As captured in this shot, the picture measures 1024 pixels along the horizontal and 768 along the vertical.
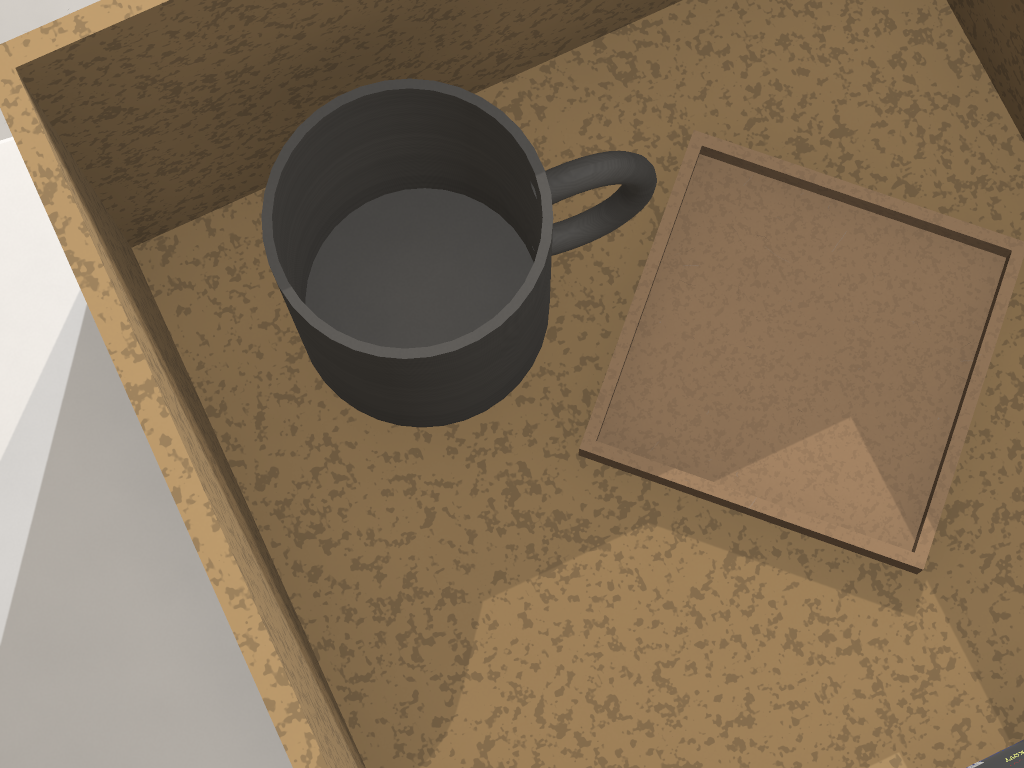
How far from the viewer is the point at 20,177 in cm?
72.5

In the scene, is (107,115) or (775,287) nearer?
(107,115)

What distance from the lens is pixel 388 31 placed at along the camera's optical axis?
2.110ft

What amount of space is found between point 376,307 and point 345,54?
9.7 centimetres

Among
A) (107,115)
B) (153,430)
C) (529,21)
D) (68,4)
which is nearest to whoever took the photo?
(153,430)

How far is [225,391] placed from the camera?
706mm

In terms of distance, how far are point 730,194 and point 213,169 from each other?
170 millimetres

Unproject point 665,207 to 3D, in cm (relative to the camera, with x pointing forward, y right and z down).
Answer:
(71.9, 5.1, -5.9)

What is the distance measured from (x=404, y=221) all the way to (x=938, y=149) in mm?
180

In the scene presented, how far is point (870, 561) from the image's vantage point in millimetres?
693

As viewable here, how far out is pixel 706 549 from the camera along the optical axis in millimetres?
694

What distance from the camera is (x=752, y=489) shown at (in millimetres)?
695

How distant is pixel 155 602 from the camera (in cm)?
69.4

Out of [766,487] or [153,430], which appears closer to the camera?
[153,430]

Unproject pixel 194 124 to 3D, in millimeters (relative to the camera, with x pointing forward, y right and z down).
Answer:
(642, -94, -77)

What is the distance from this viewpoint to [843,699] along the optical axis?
2.242ft

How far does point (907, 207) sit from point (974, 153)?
0.036 metres
